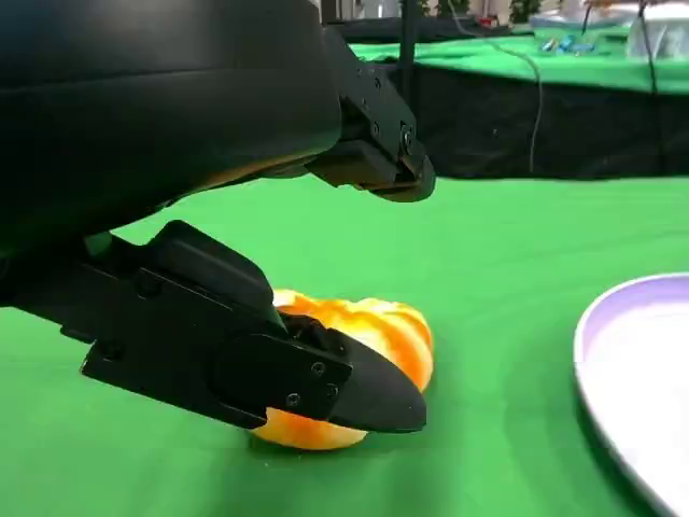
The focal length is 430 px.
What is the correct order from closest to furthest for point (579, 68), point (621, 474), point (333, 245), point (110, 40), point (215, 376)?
1. point (110, 40)
2. point (215, 376)
3. point (621, 474)
4. point (333, 245)
5. point (579, 68)

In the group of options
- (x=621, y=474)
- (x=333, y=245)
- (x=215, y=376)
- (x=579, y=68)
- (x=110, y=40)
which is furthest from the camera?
(x=579, y=68)

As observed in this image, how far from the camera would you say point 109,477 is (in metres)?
0.18

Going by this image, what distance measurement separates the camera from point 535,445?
191 mm

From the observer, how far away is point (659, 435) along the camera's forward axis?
0.19 m

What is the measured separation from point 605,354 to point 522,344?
4.3 cm

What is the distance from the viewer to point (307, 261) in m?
0.35

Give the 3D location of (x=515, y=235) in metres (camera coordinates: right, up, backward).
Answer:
(0.144, 0.022, -0.371)

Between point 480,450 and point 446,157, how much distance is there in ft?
2.28

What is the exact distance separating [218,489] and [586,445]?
0.16 meters

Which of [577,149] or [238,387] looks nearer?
[238,387]

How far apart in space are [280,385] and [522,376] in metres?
0.18

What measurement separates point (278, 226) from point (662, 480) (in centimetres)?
32.6

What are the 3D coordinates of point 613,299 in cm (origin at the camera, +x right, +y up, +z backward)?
(15.1, -2.3, -24.1)

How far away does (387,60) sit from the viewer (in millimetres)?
736

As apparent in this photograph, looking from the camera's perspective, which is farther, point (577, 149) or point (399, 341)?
point (577, 149)

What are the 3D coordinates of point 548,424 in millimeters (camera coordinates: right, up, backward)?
(95, -79, -201)

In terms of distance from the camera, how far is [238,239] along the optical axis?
382 mm

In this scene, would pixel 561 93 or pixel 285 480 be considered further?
pixel 561 93

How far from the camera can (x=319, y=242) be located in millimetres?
371

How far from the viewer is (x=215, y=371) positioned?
90mm

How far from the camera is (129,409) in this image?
0.22 m

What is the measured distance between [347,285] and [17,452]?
20.6cm
